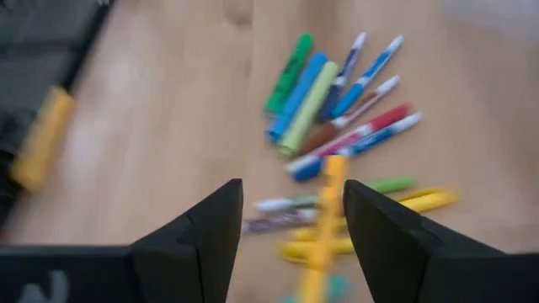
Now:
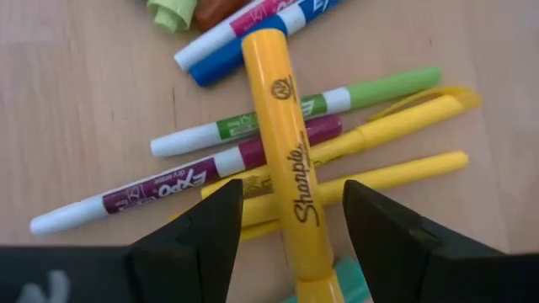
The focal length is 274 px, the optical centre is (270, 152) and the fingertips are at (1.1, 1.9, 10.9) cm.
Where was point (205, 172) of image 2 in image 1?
[292, 218]
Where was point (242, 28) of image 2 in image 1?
[322, 155]
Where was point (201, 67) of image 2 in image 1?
[299, 173]
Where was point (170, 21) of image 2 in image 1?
[288, 151]
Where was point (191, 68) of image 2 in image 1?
[293, 173]
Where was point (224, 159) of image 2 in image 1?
[304, 213]
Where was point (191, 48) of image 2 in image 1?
[294, 163]
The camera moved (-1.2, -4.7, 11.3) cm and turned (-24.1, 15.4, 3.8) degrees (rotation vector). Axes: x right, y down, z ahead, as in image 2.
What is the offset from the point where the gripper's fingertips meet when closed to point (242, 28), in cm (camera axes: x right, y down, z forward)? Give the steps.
In image 1: (322, 155)
Lens distortion: small
Corrected for the turn = (322, 155) rotated by (24.1, -15.4, -3.8) degrees = (244, 32)
Shift in y = 32 - 28 = 4 px, too small to triangulate
Depth by eye ≈ 12.1 cm
Right of the camera = (x - centre x) · depth / focal length = (242 - 270) · 12.1 / 274 = -1.2 cm
Down from the camera = (y - centre y) · depth / focal length = (28 - 152) · 12.1 / 274 = -5.5 cm
Offset = (right, down, depth) - fingertips = (-1.2, -5.5, 12.1) - (1.1, 1.9, 10.9) = (-2.3, -7.4, 1.2) cm
Would closing now pinch that exact spot? no
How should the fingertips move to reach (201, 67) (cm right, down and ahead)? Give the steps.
In image 1: (299, 173)
Lens distortion: small, but there's too little parallax to triangulate reliably
Depth by eye ≈ 12.1 cm
Right of the camera = (x - centre x) · depth / focal length = (201 - 270) · 12.1 / 274 = -3.0 cm
Down from the camera = (y - centre y) · depth / focal length = (67 - 152) · 12.1 / 274 = -3.8 cm
Offset = (right, down, depth) - fingertips = (-3.0, -3.8, 12.1) - (1.1, 1.9, 10.9) = (-4.1, -5.7, 1.2) cm
Would closing now pinch that exact spot? no
